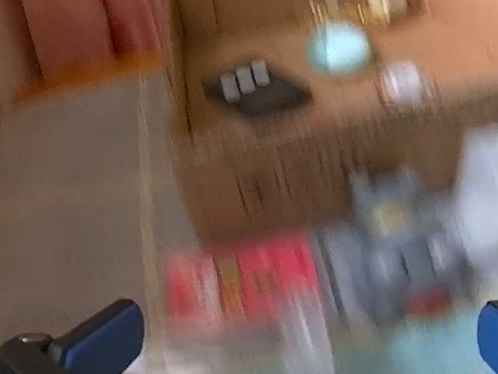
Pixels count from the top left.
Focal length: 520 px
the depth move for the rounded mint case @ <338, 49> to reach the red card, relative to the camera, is closer
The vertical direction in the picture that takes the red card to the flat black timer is up.
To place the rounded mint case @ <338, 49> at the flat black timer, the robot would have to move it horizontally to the left in the image.
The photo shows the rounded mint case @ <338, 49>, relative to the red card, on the right.
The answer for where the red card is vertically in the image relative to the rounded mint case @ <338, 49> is down.
